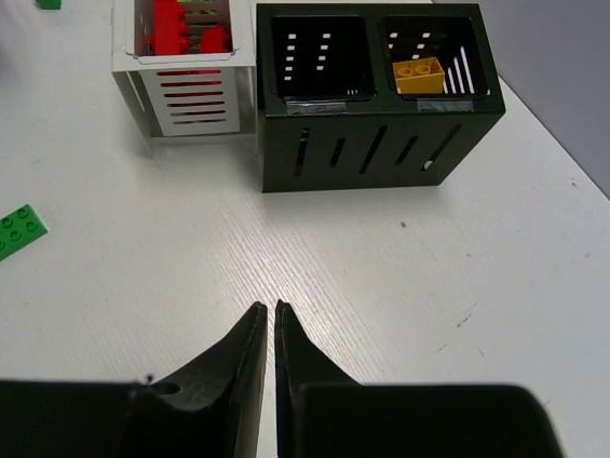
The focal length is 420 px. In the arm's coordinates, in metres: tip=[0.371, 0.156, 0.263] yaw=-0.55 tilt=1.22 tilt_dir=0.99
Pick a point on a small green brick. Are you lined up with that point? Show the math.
Small green brick: pixel (22, 227)
Spot straight below the gripper: (255, 371)
Gap right in the picture: about -0.224 m
Gap up in the picture: about 0.126 m
Picture right, in the arm's axes = (cos(yaw), sin(yaw)) = (cos(-0.55), sin(-0.55)) = (0.853, -0.523)
Picture up, in the arm's axes = (-sin(yaw), cos(yaw)) = (0.523, 0.853)
Move = gap right * picture right + gap up * picture up = -0.224 * (0.853, -0.523) + 0.126 * (0.523, 0.853) = (-0.125, 0.225) m
Target = tip + move = (0.371, 0.156) + (-0.125, 0.225) = (0.246, 0.381) m
Distance to move = sqrt((-0.125)^2 + 0.225^2) = 0.257 m
Lined up (within 0.02 m)? 0.257 >= 0.02, so no
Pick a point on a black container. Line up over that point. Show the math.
Black container: pixel (338, 126)
Spot straight below the gripper: (255, 371)
Gap right in the picture: about 0.055 m
Gap up in the picture: about 0.174 m
Picture right, in the arm's axes = (cos(yaw), sin(yaw)) = (cos(-0.55), sin(-0.55)) = (0.853, -0.523)
Picture up, in the arm's axes = (-sin(yaw), cos(yaw)) = (0.523, 0.853)
Move = gap right * picture right + gap up * picture up = 0.055 * (0.853, -0.523) + 0.174 * (0.523, 0.853) = (0.138, 0.120) m
Target = tip + move = (0.371, 0.156) + (0.138, 0.120) = (0.509, 0.276) m
Distance to move = sqrt(0.138^2 + 0.120^2) = 0.183 m
Lined up before moving (within 0.02 m)? 0.183 >= 0.02, so no
